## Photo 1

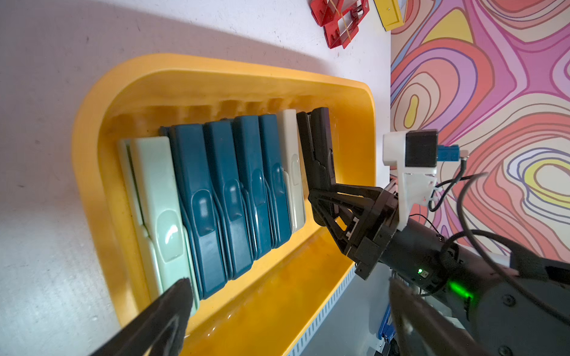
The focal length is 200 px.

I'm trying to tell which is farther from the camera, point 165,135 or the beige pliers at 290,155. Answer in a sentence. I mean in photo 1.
From the camera's viewpoint, the farther of point 165,135 and the beige pliers at 290,155 is the beige pliers at 290,155.
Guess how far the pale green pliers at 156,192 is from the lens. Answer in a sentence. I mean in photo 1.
The estimated depth of the pale green pliers at 156,192 from the camera is 0.135 meters.
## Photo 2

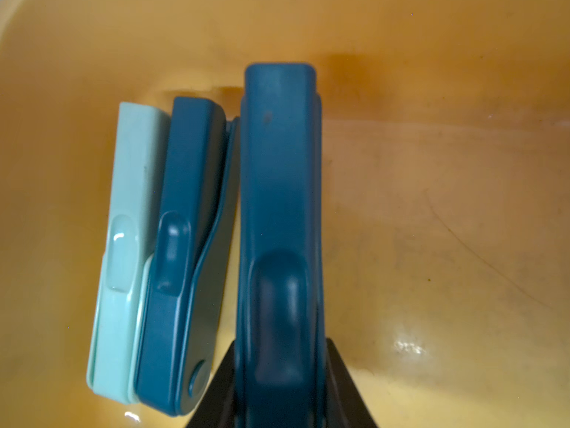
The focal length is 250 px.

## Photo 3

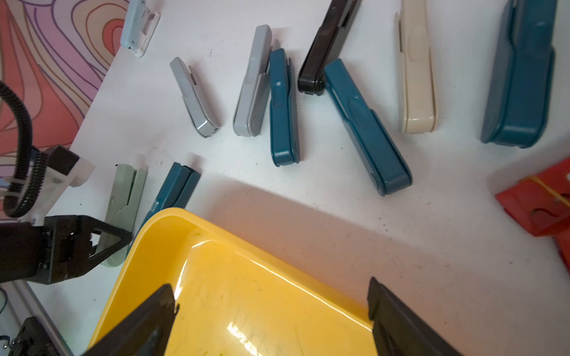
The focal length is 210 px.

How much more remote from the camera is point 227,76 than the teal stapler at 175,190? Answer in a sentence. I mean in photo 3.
Measured from the camera, point 227,76 sits behind the teal stapler at 175,190 by 0.056 meters.
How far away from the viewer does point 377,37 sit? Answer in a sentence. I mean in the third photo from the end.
In camera coordinates, point 377,37 has a depth of 0.482 meters.
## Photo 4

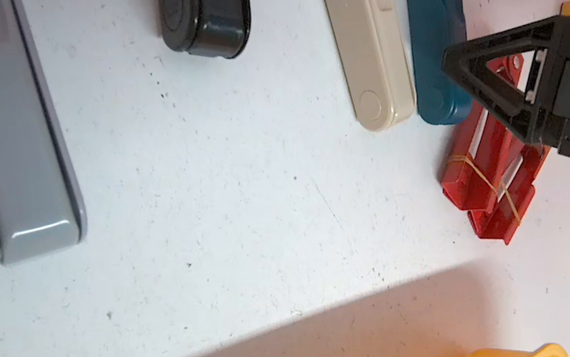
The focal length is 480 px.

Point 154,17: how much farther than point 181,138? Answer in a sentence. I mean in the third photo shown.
From the camera, point 154,17 is more distant than point 181,138 by 0.123 meters.
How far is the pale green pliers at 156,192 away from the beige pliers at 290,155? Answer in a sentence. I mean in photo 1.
The distance from the pale green pliers at 156,192 to the beige pliers at 290,155 is 0.137 meters.
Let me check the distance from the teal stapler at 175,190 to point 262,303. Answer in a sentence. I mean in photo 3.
The teal stapler at 175,190 and point 262,303 are 0.174 meters apart.
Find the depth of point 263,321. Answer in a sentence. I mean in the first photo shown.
Point 263,321 has a depth from the camera of 0.219 meters.
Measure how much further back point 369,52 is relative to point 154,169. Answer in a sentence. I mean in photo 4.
Point 369,52 is more remote from the camera than point 154,169 by 0.050 meters.
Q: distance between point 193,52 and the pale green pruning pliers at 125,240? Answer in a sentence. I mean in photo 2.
The distance of point 193,52 from the pale green pruning pliers at 125,240 is about 0.087 meters.
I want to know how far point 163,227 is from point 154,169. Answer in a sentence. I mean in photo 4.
Point 163,227 and point 154,169 are 0.023 meters apart.
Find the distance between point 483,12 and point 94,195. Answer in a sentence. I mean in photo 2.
From point 483,12 to point 94,195 it is 0.175 meters.
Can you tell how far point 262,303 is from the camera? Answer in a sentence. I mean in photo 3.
Seen from the camera, point 262,303 lies at a depth of 0.224 meters.
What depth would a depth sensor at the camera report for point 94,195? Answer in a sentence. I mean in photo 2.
Seen from the camera, point 94,195 lies at a depth of 0.131 meters.
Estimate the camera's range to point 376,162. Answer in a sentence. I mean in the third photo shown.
Along the camera's viewing axis, point 376,162 is 0.194 meters out.
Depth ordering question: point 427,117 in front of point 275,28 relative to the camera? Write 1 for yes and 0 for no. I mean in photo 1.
0
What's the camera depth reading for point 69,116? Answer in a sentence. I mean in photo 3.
The photo places point 69,116 at a depth of 0.485 meters.
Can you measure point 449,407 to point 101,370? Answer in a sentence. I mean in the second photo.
A straight line from point 449,407 to point 101,370 would be 0.173 meters long.
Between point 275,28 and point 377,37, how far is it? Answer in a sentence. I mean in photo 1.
Measured point to point, point 377,37 and point 275,28 are 0.363 meters apart.
